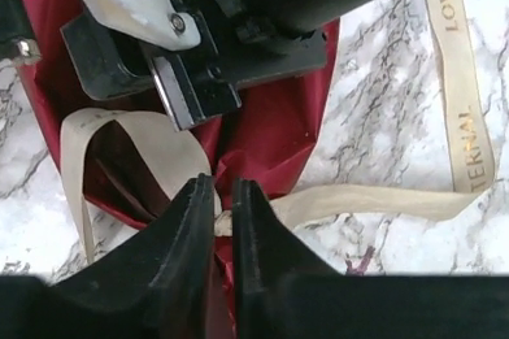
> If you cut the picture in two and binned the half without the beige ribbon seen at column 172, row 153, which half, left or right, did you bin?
Right.
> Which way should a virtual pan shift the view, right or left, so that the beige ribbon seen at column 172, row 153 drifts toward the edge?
Right.
